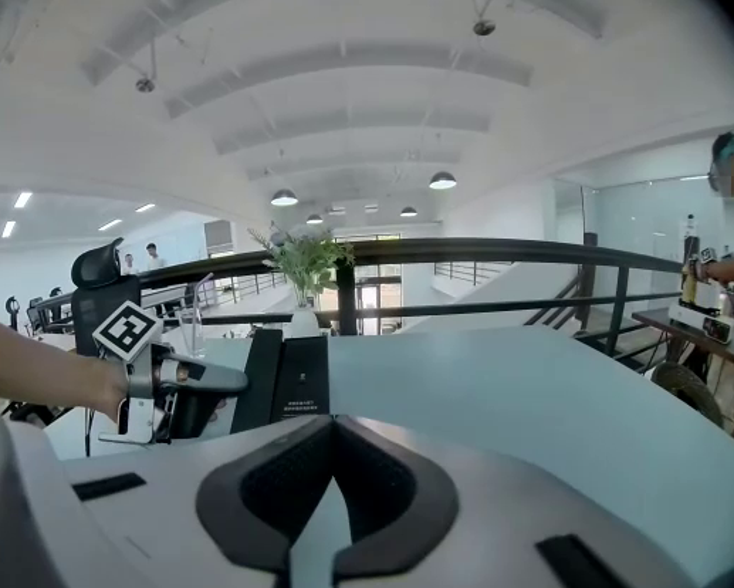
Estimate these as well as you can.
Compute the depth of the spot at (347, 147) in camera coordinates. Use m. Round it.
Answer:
4.4 meters.
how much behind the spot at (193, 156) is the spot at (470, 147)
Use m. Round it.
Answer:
1.2 meters.
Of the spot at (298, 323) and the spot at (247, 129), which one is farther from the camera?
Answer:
The spot at (247, 129).
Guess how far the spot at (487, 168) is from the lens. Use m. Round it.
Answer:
4.2 meters.
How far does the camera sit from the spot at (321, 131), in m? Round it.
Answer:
3.7 meters.
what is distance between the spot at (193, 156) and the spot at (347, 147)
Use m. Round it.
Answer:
3.3 meters.
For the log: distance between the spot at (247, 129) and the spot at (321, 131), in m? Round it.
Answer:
1.5 meters.
